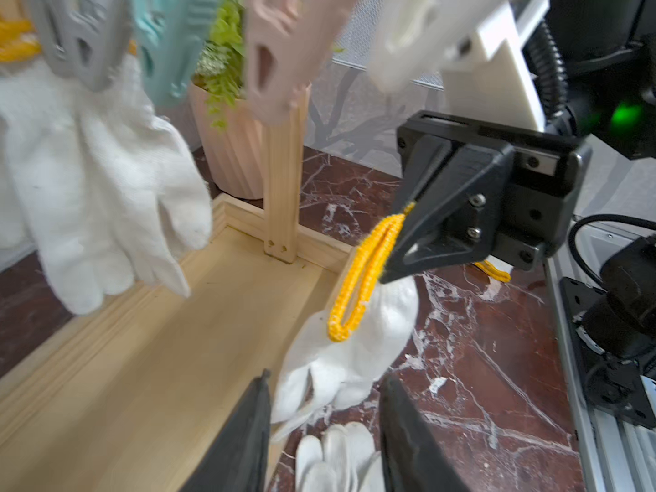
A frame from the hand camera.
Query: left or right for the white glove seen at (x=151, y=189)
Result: left
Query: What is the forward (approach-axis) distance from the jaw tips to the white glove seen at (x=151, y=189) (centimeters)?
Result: Approx. 12.9 centimeters.
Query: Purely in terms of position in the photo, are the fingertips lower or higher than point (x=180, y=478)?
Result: Higher.
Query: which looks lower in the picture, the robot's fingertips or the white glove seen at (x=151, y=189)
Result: The robot's fingertips.
